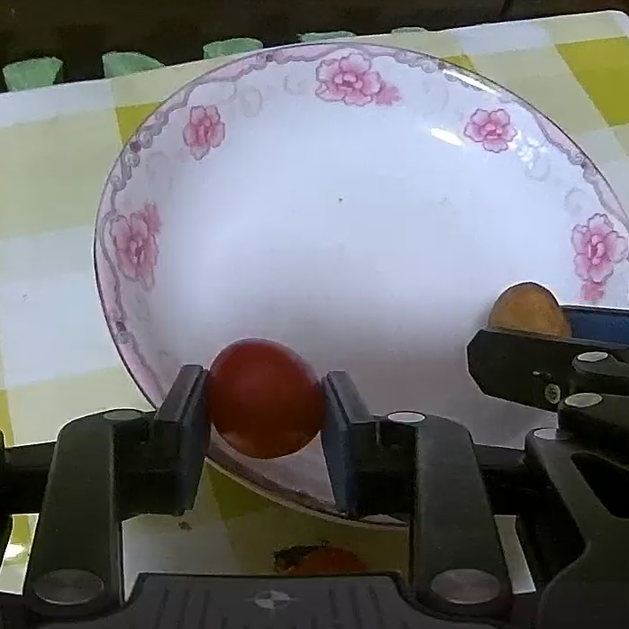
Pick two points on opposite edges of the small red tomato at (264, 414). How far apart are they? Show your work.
Actual size ≈ 2.6 cm
Edges: (264, 340), (264, 458)
Size in pixels = 458 - 340 = 118 px
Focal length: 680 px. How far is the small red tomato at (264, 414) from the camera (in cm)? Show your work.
Depth = focal length * actual size / size in pixels = 680 * 2.6 / 118 = 15.0 cm
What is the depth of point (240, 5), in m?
0.294
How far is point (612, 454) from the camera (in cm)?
9.1
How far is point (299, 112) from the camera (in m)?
0.259
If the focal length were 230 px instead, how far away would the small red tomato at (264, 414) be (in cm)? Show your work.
Depth = focal length * actual size / size in pixels = 230 * 2.6 / 118 = 5.1 cm
